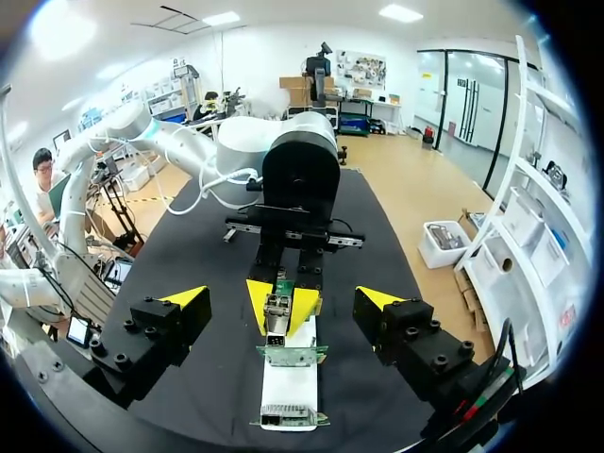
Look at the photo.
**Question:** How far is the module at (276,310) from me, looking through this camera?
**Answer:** 97 millimeters.

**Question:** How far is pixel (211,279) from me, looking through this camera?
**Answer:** 379 millimeters.

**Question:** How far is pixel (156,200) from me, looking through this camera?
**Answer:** 2089 millimeters.

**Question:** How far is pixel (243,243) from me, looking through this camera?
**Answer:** 457 millimeters.

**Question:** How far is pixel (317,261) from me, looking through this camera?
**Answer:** 161 millimeters.

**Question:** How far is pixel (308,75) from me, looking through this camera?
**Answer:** 1750 millimeters.

